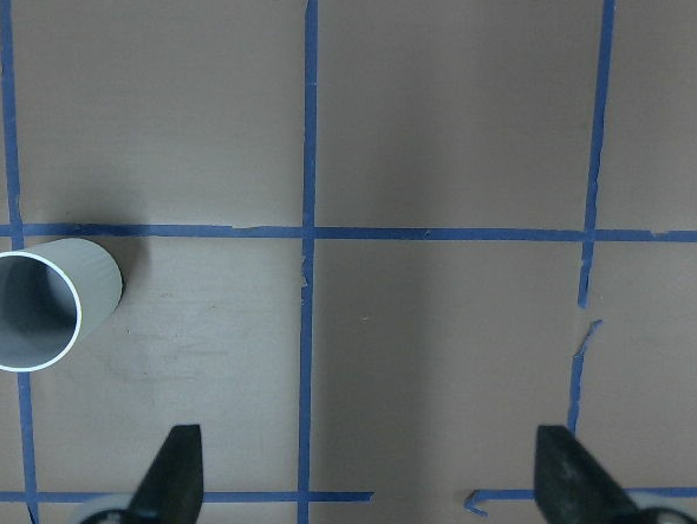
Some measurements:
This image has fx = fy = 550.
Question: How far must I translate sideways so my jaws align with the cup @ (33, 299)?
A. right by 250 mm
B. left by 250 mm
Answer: B.

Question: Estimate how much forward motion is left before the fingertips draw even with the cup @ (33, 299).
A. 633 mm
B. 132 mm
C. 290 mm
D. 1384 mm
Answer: C.

